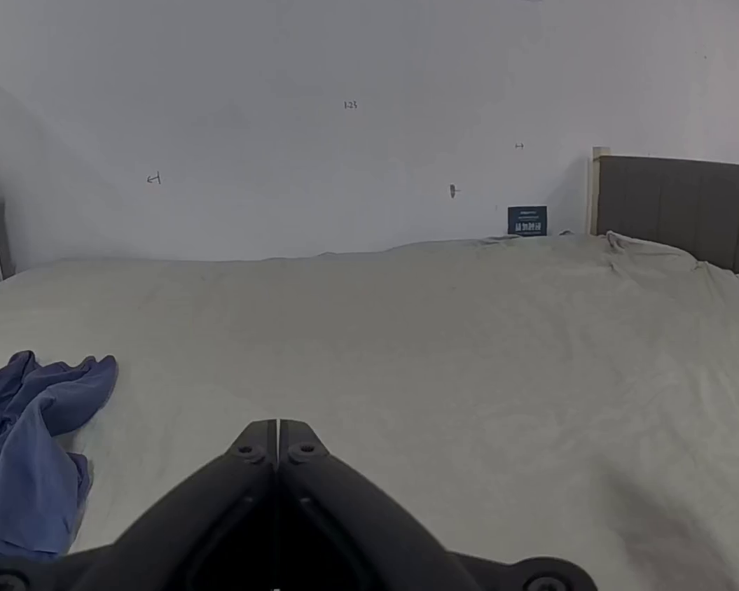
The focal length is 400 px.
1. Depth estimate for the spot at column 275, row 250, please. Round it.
123 cm
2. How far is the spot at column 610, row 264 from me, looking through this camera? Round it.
97 cm
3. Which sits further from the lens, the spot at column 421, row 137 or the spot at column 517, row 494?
The spot at column 421, row 137
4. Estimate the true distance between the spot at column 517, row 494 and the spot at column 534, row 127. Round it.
132 cm
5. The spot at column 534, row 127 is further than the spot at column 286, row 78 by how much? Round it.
22 cm
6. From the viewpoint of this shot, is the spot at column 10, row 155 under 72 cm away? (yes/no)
No
